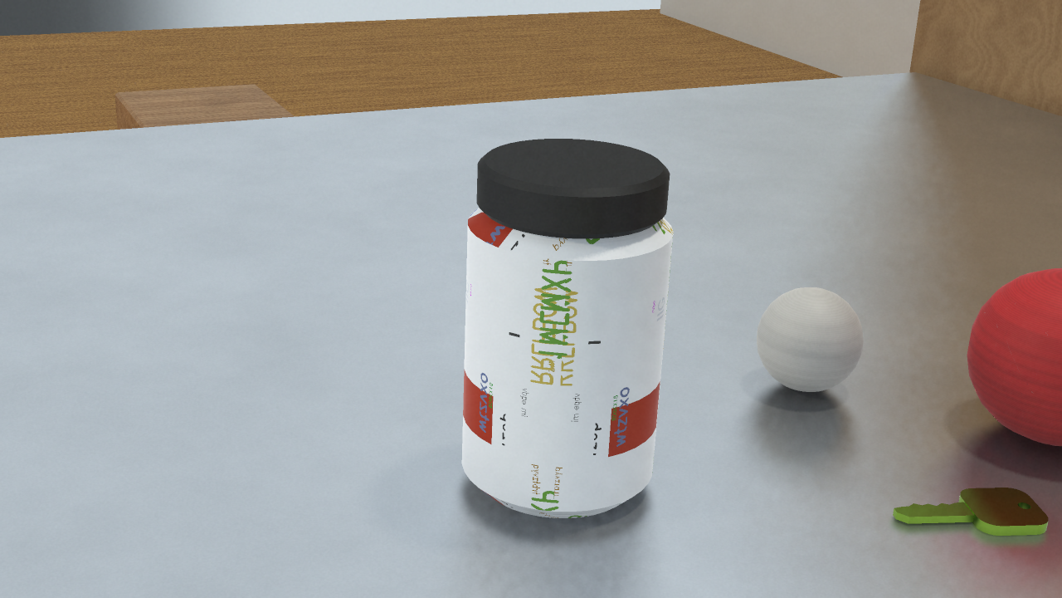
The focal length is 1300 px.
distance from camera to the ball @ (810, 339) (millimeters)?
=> 477 mm
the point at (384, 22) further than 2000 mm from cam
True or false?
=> true
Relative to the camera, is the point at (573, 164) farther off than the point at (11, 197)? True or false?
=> false
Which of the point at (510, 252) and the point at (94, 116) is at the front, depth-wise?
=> the point at (510, 252)
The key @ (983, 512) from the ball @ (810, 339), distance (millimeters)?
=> 92 mm
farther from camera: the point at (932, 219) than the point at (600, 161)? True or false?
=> true
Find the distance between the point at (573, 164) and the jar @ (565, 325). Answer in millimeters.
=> 49 mm
